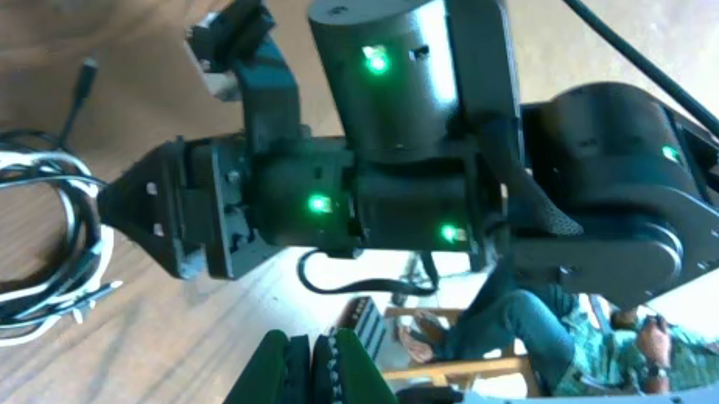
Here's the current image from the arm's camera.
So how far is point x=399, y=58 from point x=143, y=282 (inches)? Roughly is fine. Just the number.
12
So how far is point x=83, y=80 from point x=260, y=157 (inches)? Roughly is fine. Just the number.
9
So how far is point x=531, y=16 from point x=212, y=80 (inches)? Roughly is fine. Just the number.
26
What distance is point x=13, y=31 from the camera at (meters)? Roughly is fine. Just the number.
0.33
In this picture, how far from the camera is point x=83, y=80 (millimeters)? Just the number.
368
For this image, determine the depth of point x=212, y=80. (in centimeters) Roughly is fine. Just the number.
25
